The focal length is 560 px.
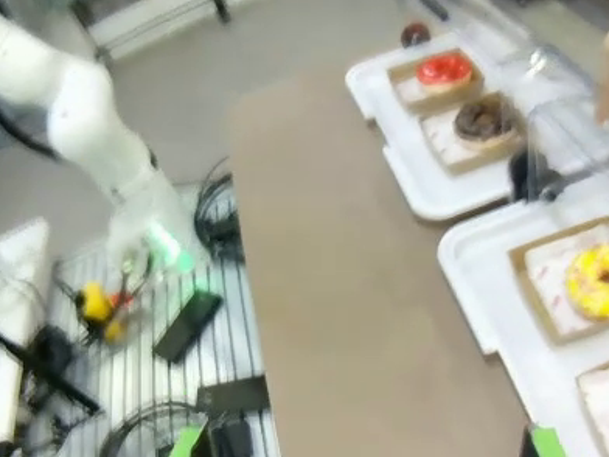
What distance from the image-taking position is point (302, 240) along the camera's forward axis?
78.3 centimetres

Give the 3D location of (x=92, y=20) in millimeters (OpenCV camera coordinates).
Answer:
(-1682, -1658, 4066)

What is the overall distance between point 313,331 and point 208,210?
0.514 metres

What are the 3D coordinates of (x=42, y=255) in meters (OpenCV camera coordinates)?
(-0.601, 0.052, 1.200)

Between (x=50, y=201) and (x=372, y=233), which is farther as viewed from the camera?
(x=50, y=201)

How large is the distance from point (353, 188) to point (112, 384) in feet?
1.733

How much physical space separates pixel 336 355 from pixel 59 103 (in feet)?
1.983

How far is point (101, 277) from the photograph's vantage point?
111.5cm

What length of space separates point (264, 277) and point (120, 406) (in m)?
0.362

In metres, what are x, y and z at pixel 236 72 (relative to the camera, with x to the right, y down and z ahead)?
(-0.408, -0.933, 3.272)

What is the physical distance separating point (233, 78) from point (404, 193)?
2.640 m

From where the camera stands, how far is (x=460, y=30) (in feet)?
2.285

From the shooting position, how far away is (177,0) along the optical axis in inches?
162.21

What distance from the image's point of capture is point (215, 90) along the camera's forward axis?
319.9cm

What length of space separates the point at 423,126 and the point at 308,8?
3.108 m

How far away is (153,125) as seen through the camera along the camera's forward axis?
10.410ft

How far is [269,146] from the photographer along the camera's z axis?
973 millimetres

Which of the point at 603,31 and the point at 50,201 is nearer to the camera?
the point at 603,31

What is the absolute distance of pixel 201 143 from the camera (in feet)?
9.246

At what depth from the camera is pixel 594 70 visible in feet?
7.502

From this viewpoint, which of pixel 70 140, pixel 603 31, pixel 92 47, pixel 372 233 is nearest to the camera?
pixel 372 233

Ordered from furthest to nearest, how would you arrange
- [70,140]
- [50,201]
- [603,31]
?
[50,201] → [603,31] → [70,140]

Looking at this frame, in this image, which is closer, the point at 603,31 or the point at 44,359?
the point at 44,359
